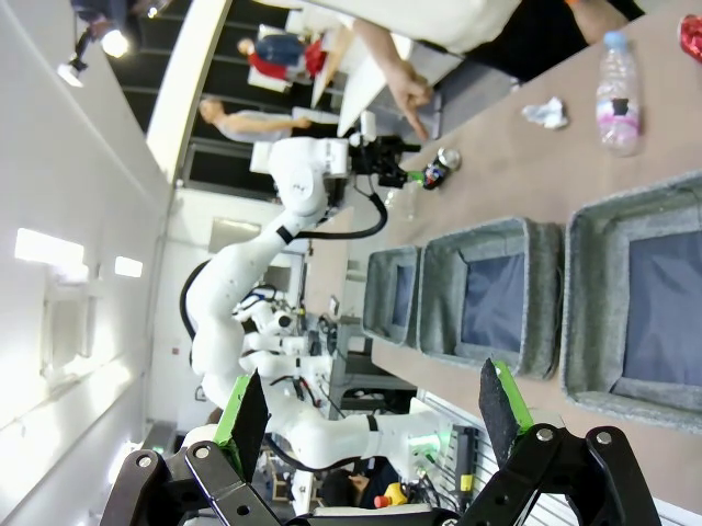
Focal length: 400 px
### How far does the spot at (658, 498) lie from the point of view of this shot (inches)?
11.3in, roughly.

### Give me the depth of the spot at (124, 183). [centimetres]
Depth: 344.7cm.

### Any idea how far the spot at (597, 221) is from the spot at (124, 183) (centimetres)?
Approximately 400.6cm.

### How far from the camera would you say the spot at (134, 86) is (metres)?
Somewhere near 4.753m.

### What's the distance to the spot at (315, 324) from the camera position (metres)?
Close to 2.410m.

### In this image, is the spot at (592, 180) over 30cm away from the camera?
yes

